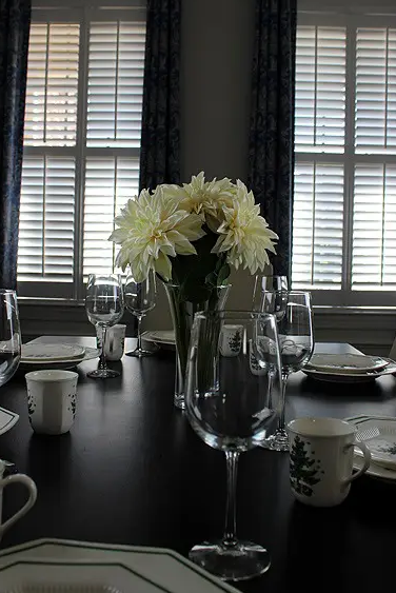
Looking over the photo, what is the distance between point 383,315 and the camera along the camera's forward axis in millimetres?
3738

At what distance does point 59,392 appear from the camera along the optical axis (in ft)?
3.31

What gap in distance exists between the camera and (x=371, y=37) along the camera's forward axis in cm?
367

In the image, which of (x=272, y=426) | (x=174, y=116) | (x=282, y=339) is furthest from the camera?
(x=174, y=116)

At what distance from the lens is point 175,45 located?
352 centimetres

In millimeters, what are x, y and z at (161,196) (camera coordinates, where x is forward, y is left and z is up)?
(1068, 61, 167)

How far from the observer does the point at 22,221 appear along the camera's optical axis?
3.79m

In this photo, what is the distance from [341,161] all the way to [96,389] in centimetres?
277

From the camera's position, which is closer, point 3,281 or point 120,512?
point 120,512

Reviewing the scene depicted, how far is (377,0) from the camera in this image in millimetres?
3625

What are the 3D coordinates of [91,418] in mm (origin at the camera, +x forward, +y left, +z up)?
(1135, 186, -213)

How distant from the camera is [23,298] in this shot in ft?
12.4

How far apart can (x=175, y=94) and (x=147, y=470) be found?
2987 millimetres

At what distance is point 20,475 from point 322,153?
11.2 ft

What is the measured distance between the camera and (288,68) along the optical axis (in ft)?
11.5

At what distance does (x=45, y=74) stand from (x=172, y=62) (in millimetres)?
782

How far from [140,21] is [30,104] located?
31.9 inches

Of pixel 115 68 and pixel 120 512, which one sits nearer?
pixel 120 512

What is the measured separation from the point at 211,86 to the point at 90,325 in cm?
155

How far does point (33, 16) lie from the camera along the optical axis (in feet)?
12.1

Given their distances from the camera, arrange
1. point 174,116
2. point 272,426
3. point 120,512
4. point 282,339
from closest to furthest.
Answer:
1. point 272,426
2. point 120,512
3. point 282,339
4. point 174,116

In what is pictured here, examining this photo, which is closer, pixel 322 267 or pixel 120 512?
pixel 120 512

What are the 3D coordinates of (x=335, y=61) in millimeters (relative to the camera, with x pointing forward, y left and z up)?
(3684, -798, 1363)
